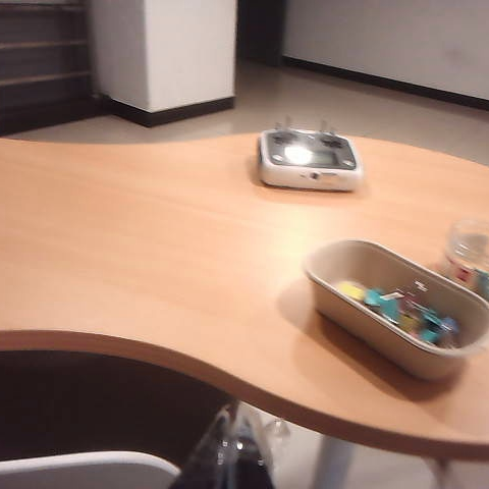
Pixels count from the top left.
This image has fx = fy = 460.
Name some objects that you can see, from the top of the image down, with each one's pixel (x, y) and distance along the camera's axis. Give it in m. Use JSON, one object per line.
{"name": "white remote controller", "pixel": [321, 160], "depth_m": 0.755}
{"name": "small colorful candy", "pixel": [349, 289], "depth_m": 0.496}
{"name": "small colorful candy", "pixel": [372, 297], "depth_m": 0.486}
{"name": "small colorful candy", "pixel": [388, 305], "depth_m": 0.466}
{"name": "small colorful candy", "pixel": [408, 305], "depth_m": 0.468}
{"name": "small colorful candy", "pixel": [431, 319], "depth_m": 0.450}
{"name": "small colorful candy", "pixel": [410, 323], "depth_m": 0.445}
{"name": "small colorful candy", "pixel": [449, 327], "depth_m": 0.444}
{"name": "small colorful candy", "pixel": [428, 335], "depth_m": 0.440}

